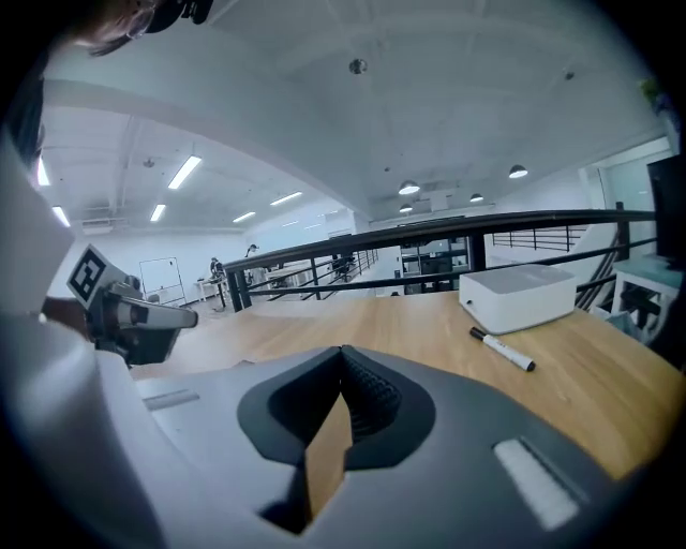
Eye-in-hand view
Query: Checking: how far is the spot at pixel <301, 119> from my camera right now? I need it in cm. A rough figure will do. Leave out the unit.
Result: 202
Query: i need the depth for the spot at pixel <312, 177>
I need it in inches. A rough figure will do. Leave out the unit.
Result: 96
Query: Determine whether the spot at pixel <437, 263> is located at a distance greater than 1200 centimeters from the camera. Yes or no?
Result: No.
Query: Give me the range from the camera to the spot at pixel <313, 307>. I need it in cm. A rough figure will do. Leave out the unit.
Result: 64
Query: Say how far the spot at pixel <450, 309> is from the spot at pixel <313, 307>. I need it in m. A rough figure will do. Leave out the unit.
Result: 0.49
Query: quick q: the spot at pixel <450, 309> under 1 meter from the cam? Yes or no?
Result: Yes.
